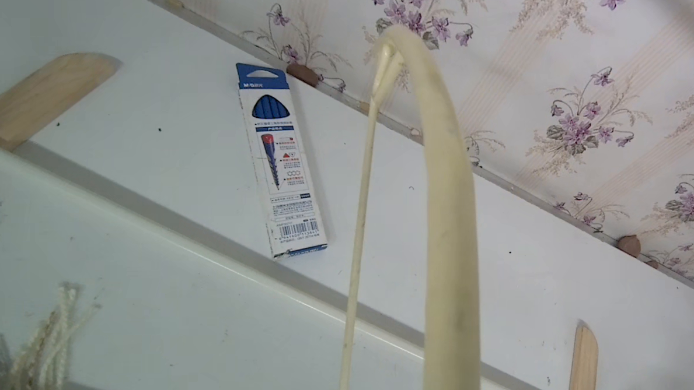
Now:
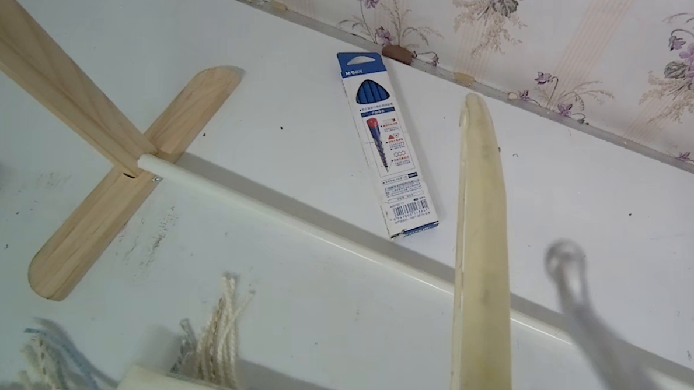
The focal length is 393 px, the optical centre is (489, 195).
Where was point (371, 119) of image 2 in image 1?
[266, 134]
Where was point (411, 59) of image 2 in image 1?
[317, 81]
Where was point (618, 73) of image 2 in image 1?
[509, 127]
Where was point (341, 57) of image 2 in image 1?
[241, 68]
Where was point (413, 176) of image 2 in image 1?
[305, 197]
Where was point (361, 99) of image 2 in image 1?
[257, 113]
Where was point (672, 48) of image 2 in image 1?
[553, 114]
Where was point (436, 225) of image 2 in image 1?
[324, 248]
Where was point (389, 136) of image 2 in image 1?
[284, 154]
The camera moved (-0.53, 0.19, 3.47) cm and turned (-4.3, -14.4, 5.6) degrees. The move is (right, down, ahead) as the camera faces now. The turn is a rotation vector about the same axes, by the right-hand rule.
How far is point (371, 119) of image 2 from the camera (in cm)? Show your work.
Same point in image 1: (266, 134)
Lens distortion: small
Without the rotation = (266, 134) rotated by (4.3, 14.4, -5.6) degrees = (375, 127)
Disparity in y = 127 - 119 = 8 px, too small to triangulate
Estimated depth ≈ 40.5 cm
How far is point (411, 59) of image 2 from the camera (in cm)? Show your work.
Same point in image 1: (317, 81)
Lens distortion: small, but non-square pixels can throw off triangulation
Estimated depth ≈ 48.1 cm
